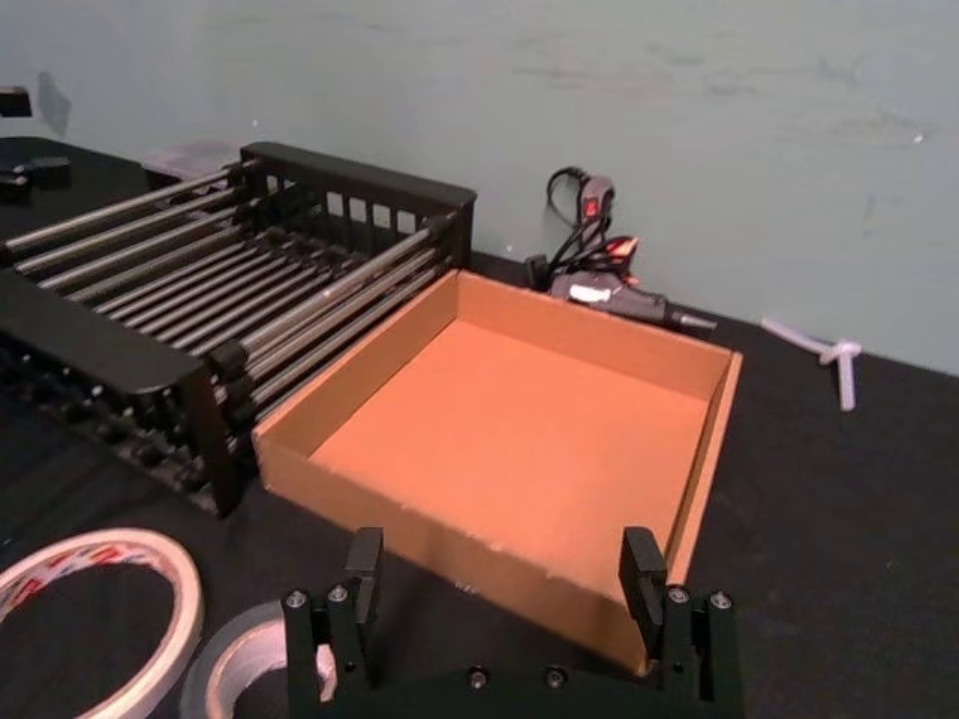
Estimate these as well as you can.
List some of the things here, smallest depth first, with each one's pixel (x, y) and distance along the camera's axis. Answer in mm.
1. masking tape roll: [252, 644]; 217 mm
2. masking tape roll: [50, 553]; 252 mm
3. cardboard box: [502, 441]; 339 mm
4. black roller conveyor: [161, 327]; 395 mm
5. white plastic part: [844, 351]; 397 mm
6. rotary tool: [591, 267]; 441 mm

